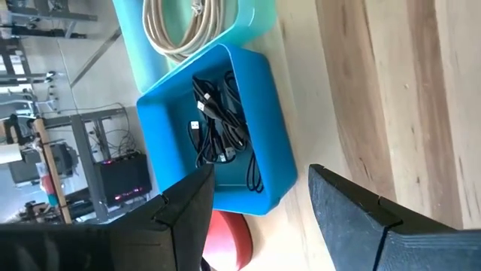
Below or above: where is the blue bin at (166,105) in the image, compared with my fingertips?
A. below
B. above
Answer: B
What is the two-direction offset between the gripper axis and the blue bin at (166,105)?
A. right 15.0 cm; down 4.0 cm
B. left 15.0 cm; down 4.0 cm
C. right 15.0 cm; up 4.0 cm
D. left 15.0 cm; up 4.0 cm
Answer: B
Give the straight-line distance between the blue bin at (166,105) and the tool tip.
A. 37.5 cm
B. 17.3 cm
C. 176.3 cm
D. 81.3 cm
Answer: A
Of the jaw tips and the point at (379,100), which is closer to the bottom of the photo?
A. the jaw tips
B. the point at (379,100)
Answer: A
